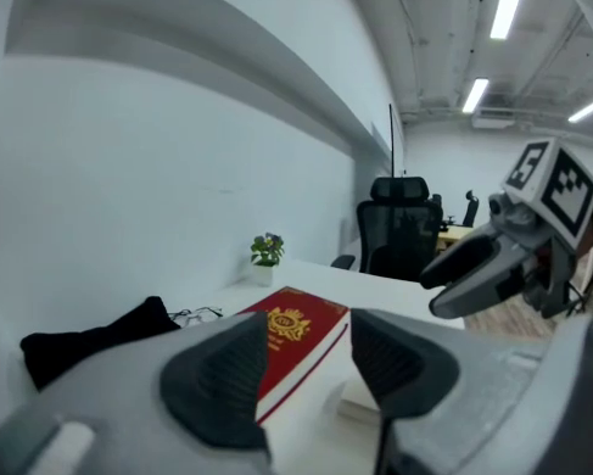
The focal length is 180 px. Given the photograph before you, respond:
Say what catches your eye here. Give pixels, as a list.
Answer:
- case (359,401)

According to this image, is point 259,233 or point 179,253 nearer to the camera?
point 179,253

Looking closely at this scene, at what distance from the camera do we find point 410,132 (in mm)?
3396

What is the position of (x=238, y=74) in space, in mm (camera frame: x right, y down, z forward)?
(-179, -481, 417)

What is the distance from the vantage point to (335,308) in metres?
0.336

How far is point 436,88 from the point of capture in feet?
6.683

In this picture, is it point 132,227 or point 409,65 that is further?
point 409,65

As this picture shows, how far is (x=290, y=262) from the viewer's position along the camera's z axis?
28.61 inches

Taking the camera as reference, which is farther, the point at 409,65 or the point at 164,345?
the point at 409,65

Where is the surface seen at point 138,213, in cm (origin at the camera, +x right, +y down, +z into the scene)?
(-32.4, -4.3, 30.7)

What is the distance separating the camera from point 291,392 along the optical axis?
21.2 cm

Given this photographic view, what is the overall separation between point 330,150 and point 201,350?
41.32 inches

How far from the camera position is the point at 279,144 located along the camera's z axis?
2.028ft

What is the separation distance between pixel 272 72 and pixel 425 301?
83.5 centimetres

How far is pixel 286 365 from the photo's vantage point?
0.693 ft

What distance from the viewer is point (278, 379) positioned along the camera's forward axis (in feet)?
0.622

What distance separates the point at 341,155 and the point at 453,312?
111.7cm

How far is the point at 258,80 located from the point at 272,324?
2.277 feet
